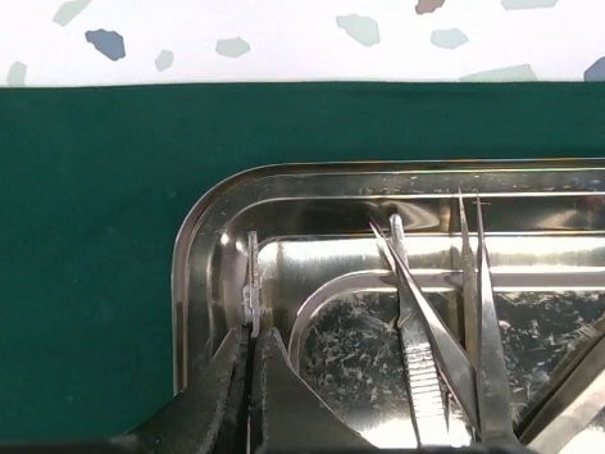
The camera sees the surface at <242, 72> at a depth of 17.1 cm.
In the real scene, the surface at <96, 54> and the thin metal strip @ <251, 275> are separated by 9.5 cm, point to point.
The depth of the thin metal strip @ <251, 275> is 16.1 cm.
